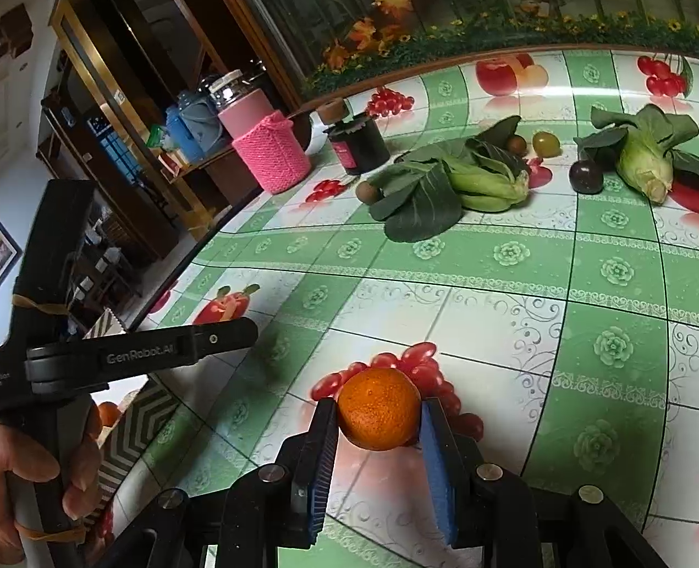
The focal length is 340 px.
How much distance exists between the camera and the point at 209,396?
0.743ft

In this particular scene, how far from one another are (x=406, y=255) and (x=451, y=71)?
0.310 metres

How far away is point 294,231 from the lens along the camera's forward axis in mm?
350

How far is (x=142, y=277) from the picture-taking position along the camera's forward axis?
131.50 inches

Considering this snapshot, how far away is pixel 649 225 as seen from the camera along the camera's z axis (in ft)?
0.508

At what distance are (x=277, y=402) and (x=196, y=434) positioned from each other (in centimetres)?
7.3

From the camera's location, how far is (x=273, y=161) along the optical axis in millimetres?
431

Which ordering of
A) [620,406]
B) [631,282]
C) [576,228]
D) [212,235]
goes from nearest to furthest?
[620,406]
[631,282]
[576,228]
[212,235]

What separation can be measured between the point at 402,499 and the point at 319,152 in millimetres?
526

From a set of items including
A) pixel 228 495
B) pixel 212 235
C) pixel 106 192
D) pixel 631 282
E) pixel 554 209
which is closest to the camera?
pixel 228 495

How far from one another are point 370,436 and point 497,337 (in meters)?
0.089

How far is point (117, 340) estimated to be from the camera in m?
0.117

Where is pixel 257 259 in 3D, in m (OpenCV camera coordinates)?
(-0.096, -0.027, 0.343)

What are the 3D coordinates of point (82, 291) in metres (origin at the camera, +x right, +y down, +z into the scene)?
(-2.547, -0.017, 2.506)

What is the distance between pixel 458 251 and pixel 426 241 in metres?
0.029

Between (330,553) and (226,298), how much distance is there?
0.253 meters

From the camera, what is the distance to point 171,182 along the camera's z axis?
71.96 inches

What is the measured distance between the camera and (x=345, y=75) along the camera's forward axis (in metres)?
1.145

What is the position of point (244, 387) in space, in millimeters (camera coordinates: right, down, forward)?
(-72, 69, 215)

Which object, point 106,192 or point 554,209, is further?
point 106,192

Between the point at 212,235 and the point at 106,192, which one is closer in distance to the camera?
the point at 212,235

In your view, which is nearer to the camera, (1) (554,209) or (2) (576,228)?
(2) (576,228)

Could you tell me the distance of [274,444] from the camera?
0.171m
